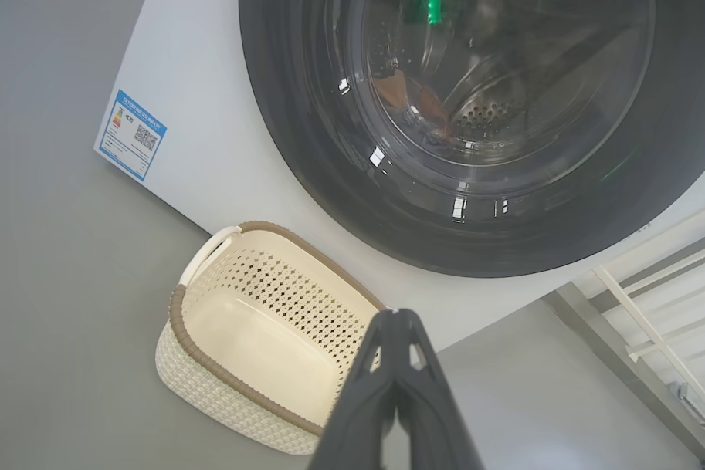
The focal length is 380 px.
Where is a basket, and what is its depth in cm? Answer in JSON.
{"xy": [273, 311], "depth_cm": 56.7}
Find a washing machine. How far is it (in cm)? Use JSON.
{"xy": [472, 130], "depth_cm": 43.5}
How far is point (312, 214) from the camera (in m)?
0.50
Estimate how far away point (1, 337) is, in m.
0.34
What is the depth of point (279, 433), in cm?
39.8
